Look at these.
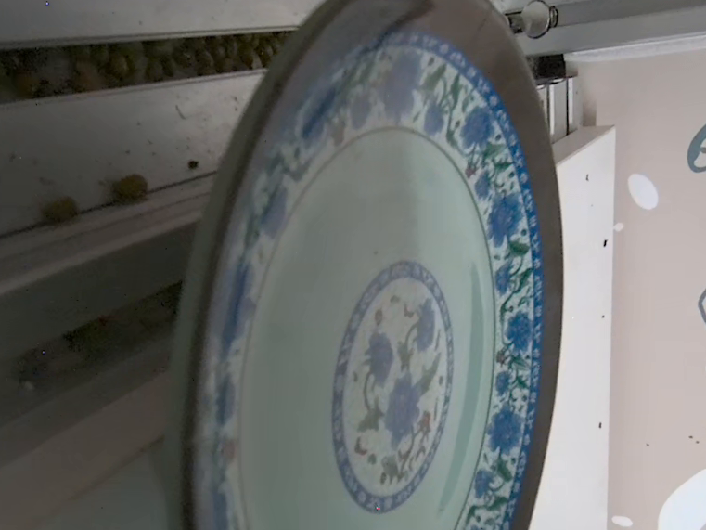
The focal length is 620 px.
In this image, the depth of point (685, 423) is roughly 351mm.
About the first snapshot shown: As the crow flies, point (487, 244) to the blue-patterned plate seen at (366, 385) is 62mm.
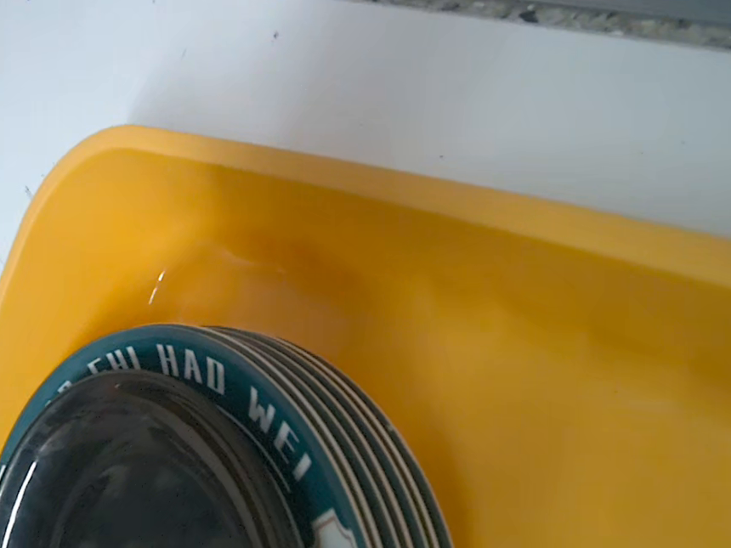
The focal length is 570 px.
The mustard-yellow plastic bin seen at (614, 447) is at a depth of 179mm.
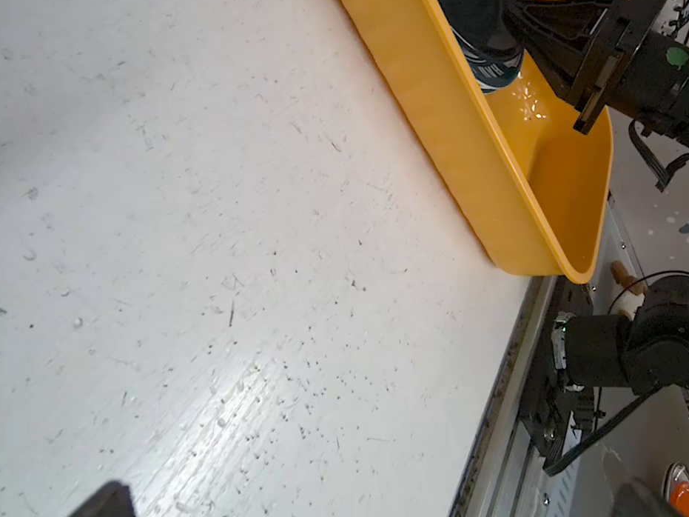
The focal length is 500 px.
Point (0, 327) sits 183mm from the camera.
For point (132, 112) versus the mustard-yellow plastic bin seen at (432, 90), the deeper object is the mustard-yellow plastic bin seen at (432, 90).
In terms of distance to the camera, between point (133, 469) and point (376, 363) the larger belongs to point (376, 363).
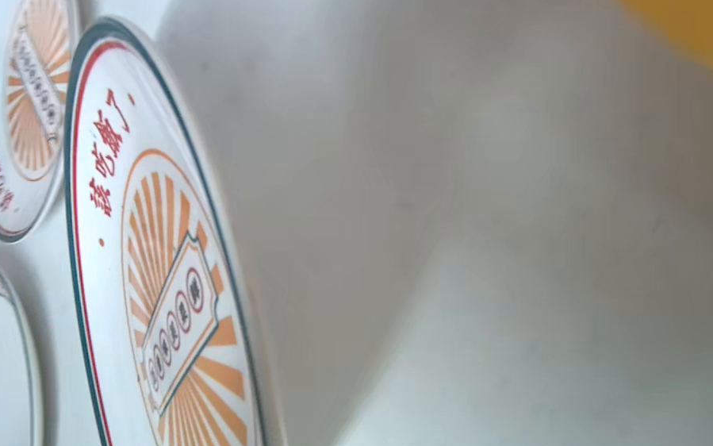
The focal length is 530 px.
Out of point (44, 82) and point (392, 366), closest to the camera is point (392, 366).
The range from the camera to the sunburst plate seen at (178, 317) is 155mm.
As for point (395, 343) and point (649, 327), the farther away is point (395, 343).
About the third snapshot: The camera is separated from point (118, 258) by 212mm.
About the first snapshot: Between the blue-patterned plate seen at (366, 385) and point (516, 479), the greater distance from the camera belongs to point (516, 479).
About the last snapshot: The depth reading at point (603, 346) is 126mm.
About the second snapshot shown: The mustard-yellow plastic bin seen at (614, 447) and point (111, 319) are 185mm apart.
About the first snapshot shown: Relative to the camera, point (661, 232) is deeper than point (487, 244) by 159mm.
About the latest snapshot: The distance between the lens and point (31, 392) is 288mm.
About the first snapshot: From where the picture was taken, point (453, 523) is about 165mm away.
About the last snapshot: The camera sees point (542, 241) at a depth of 135mm.
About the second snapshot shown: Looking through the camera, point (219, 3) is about 289mm away.
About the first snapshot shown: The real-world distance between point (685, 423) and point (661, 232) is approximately 110mm.
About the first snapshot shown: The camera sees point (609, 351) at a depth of 340mm.
